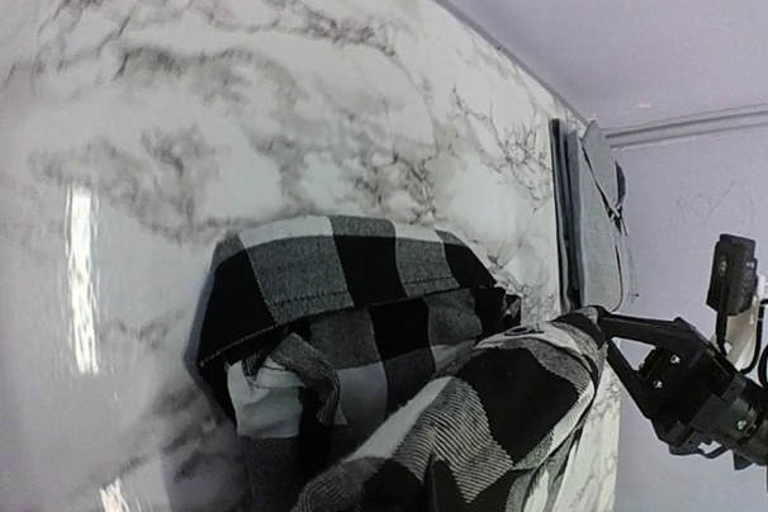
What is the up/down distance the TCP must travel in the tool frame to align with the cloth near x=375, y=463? 0.013 m up in the tool frame.
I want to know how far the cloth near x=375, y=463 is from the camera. About 0.083 m.
